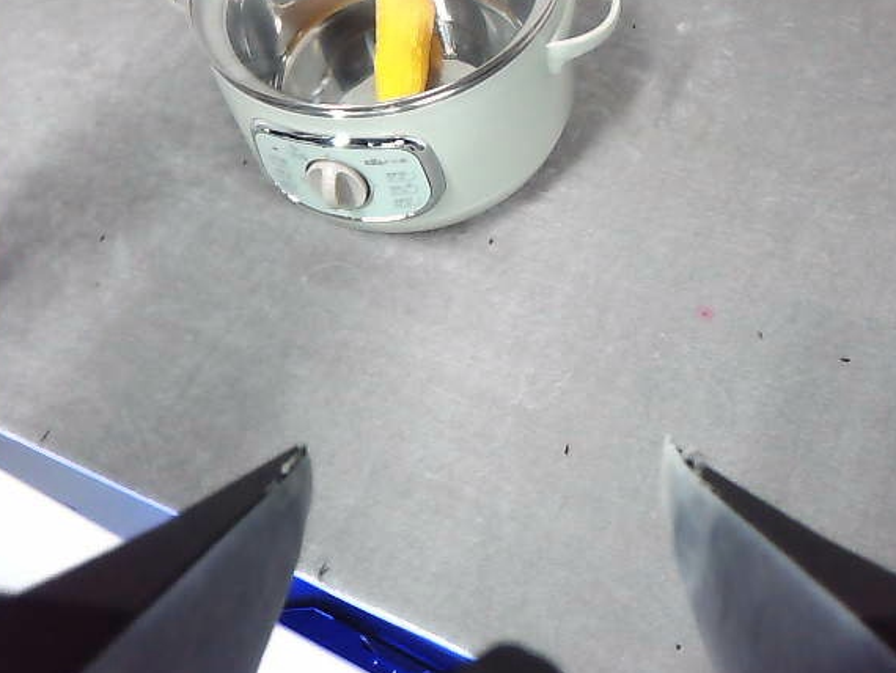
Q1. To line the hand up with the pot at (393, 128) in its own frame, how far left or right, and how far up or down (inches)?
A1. 2.3 left and 1.3 up

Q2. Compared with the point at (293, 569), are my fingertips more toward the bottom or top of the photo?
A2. top

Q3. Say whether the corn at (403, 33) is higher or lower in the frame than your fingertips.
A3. higher

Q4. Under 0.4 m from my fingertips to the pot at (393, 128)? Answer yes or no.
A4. yes

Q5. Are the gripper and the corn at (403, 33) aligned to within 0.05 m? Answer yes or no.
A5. no

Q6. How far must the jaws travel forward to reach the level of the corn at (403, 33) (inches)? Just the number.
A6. 16.6

